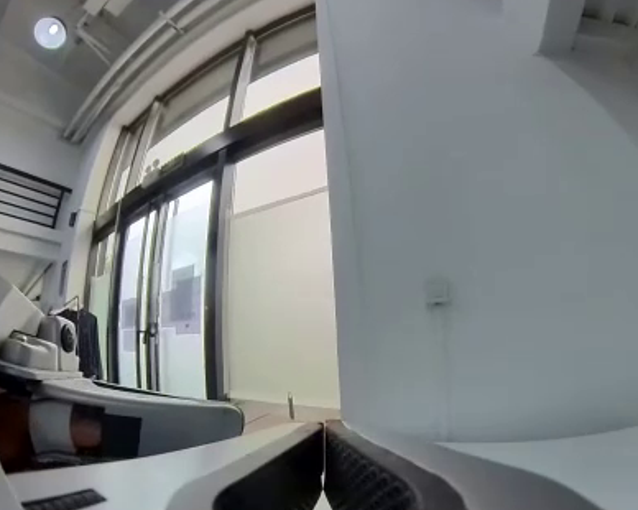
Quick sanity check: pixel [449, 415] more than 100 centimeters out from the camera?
no

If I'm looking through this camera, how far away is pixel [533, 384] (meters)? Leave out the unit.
0.564

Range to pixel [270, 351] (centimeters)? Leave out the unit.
133.2

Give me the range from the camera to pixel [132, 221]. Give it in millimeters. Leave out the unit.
2399

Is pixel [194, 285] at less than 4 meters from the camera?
yes

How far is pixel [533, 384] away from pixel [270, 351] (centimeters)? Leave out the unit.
124.6

